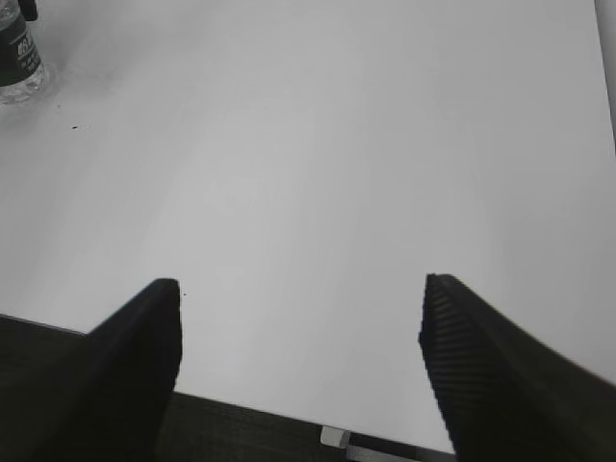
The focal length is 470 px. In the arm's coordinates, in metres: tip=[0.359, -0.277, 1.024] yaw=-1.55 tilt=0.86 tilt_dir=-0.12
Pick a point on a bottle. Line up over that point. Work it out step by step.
Bottle: at (22, 69)
Where the gripper would land: (244, 386)
Offset right in the picture ≈ -0.190 m
Offset up in the picture ≈ 0.240 m
Picture right, in the arm's axes = (cos(yaw), sin(yaw)) = (cos(-1.55), sin(-1.55)) = (0.021, -1.000)
Picture up, in the arm's axes = (-sin(yaw), cos(yaw)) = (1.000, 0.021)
Move = offset right · picture right + offset up · picture up = -0.190 · (0.021, -1.000) + 0.240 · (1.000, 0.021) = (0.236, 0.195) m
Target = tip + move = (0.359, -0.277) + (0.236, 0.195) = (0.595, -0.082) m
Length of the move = √(0.236² + 0.195²) = 0.306 m
Lined up to begin with (within 0.02 m)? 0.306 ≥ 0.02, so no
